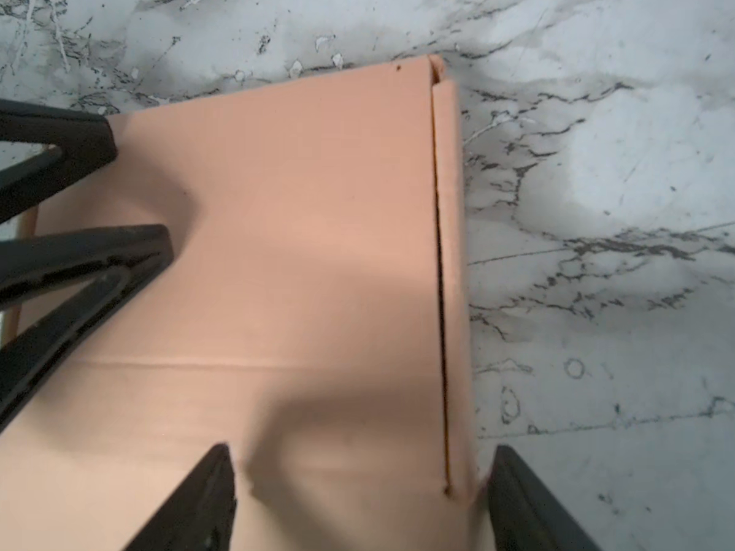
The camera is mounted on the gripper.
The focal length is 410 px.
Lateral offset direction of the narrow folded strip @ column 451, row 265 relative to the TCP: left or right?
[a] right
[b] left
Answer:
a
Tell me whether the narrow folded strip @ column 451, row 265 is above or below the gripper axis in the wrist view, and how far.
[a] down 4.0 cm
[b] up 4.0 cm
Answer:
b
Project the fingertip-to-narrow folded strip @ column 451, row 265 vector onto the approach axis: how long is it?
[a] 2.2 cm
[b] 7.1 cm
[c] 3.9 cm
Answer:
a
